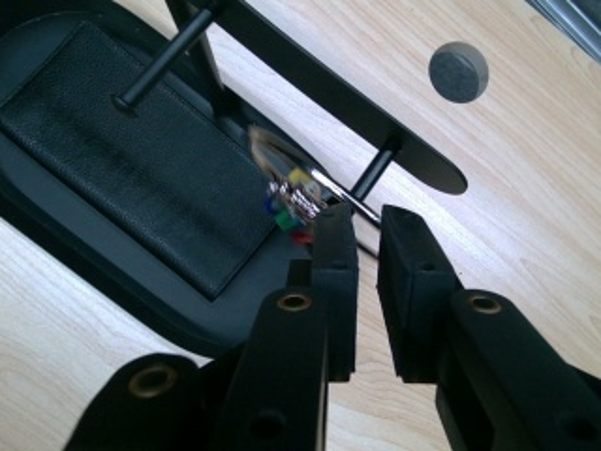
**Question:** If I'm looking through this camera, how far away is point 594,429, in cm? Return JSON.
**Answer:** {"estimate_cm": 4.6}

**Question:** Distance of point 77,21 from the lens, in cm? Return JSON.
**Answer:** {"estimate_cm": 29.4}

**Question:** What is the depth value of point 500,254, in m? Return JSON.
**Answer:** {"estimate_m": 0.309}

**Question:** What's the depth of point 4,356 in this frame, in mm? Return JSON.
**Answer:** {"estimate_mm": 289}

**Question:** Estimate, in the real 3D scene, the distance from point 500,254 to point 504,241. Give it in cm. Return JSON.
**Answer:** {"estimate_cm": 1.1}

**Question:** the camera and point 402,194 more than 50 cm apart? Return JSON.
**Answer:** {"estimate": false}

